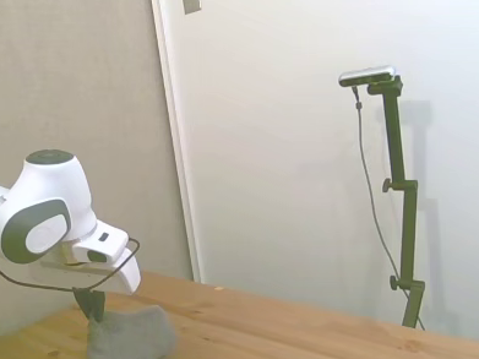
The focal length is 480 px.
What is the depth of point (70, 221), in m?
0.71
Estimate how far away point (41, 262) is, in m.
0.83
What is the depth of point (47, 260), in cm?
82.3
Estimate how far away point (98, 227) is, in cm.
78.7
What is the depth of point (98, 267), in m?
0.80
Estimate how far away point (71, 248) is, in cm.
75.4
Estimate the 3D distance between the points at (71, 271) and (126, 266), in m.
0.11
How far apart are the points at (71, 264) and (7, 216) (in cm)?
17.0
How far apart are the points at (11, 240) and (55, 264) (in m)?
0.19
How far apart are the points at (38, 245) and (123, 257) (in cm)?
15.2
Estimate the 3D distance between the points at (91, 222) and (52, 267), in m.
0.13
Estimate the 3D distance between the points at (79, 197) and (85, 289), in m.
0.21
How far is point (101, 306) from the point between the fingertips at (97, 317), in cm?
3.7
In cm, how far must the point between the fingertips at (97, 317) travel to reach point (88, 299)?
5.4
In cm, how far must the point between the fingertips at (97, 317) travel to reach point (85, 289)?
8.0
